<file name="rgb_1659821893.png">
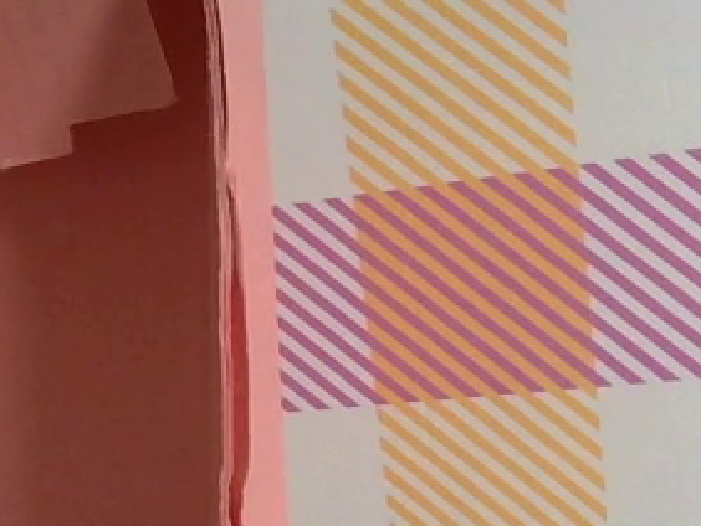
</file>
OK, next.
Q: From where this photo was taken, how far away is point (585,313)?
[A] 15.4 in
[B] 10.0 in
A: A
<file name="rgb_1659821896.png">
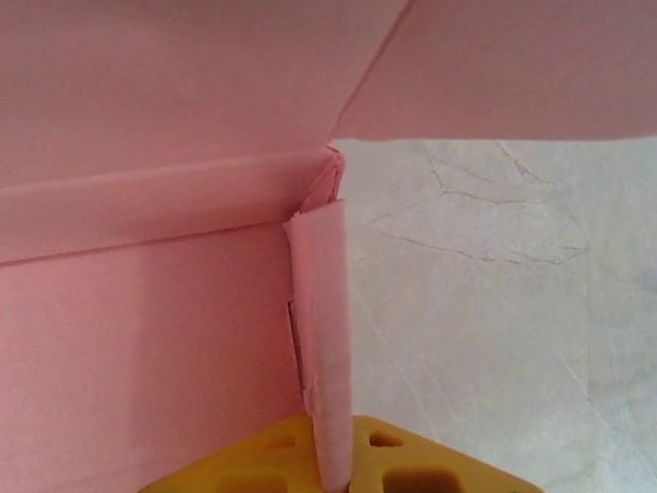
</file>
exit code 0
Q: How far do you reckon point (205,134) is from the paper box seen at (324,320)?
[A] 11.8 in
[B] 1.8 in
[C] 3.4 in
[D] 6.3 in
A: B
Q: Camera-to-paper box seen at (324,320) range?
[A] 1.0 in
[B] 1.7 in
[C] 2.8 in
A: C
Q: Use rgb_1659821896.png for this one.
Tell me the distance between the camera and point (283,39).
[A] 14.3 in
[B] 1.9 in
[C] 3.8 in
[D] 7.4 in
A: C
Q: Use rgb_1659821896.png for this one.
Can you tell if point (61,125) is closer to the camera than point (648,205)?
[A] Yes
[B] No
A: A
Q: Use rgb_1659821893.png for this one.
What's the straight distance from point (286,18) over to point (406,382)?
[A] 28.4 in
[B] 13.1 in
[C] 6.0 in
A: C
